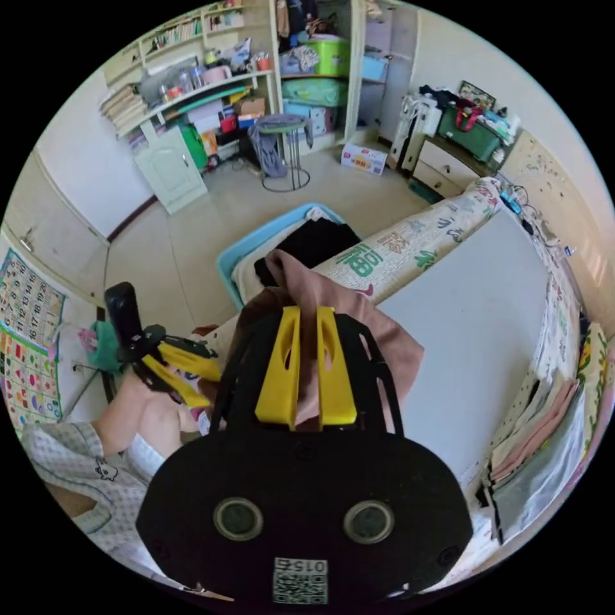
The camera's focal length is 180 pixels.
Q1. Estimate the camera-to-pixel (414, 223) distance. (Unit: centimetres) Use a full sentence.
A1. Looking through the camera, pixel (414, 223) is about 50.7 centimeters away.

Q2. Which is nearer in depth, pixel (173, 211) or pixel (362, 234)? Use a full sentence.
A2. Out of pixel (173, 211) and pixel (362, 234), closest to the camera is pixel (362, 234).

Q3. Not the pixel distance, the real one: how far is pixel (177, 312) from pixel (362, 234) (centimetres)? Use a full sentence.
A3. The distance from pixel (177, 312) to pixel (362, 234) is 133.5 centimeters.

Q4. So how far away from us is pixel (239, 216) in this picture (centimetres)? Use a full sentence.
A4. Along the camera's viewing axis, pixel (239, 216) is 122.1 centimeters out.

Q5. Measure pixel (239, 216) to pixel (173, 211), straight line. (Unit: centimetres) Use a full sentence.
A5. The vector from pixel (239, 216) to pixel (173, 211) has a length of 82.7 centimeters.

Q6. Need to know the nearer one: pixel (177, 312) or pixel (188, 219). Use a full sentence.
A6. Of the two, pixel (177, 312) and pixel (188, 219), the one nearest the camera is pixel (177, 312).

